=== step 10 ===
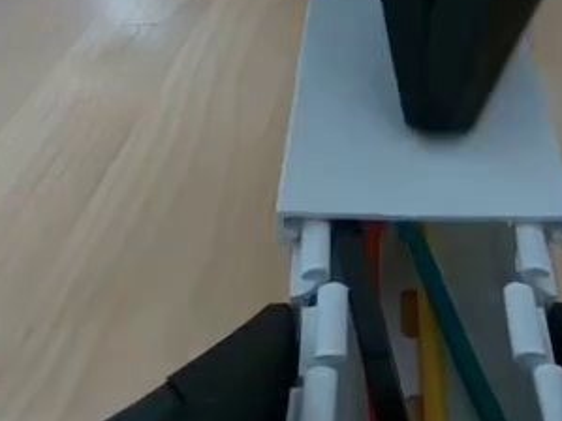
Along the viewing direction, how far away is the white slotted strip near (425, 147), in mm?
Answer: 110 mm
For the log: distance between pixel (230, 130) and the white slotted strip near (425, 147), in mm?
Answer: 94 mm
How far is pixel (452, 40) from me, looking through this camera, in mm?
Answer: 99 mm
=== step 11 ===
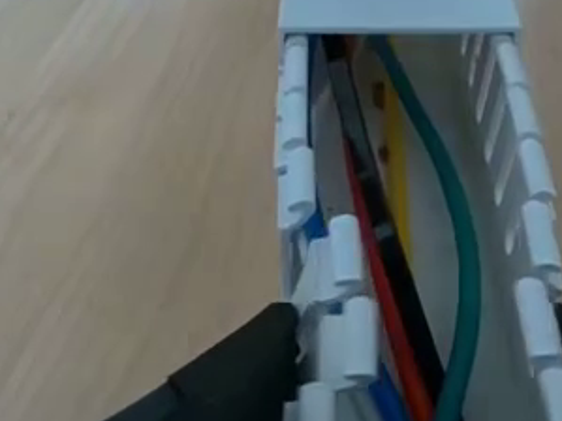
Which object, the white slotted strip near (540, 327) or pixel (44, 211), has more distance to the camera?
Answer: Pixel (44, 211)
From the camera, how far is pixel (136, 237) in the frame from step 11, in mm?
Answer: 153 mm
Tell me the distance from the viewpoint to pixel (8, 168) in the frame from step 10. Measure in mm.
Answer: 193 mm
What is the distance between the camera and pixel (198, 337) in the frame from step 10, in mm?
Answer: 143 mm
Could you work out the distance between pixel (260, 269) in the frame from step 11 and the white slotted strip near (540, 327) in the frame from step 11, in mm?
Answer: 73 mm
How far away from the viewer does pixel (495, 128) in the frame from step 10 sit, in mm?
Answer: 112 mm
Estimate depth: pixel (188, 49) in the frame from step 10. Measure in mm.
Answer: 229 mm
